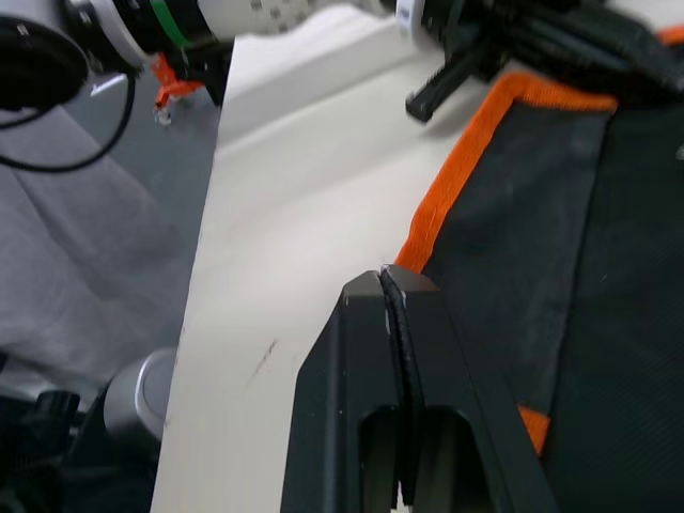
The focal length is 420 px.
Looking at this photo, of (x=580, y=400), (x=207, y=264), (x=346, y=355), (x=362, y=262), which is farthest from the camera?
(x=207, y=264)

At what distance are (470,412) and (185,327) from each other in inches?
6.61

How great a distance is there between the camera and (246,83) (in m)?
0.338

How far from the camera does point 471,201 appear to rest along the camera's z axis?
0.158m

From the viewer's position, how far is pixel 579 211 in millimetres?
146

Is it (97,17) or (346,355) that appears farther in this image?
(97,17)

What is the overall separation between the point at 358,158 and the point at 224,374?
4.89 inches

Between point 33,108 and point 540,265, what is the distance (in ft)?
0.917

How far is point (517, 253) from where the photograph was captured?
0.476 feet

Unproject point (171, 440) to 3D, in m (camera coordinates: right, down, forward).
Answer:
(-0.067, 0.071, 0.159)

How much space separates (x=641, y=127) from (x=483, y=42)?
0.078m

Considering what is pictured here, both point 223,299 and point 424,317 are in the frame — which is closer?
point 424,317

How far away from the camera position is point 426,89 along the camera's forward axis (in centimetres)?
19.4

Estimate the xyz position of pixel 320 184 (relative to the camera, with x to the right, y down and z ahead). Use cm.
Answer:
(-1.4, -3.6, 22.1)

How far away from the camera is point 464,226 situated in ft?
0.506

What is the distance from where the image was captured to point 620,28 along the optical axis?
0.540 ft

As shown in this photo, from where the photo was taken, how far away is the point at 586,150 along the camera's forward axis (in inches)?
6.22

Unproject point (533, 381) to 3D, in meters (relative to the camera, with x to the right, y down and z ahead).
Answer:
(0.054, 0.037, 0.121)

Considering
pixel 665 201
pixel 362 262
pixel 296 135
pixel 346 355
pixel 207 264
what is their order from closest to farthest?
pixel 346 355 → pixel 665 201 → pixel 362 262 → pixel 207 264 → pixel 296 135

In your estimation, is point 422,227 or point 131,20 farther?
point 131,20

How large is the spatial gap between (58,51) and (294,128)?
12.9 cm

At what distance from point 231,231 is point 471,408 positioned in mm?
189

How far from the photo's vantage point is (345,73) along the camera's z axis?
287mm
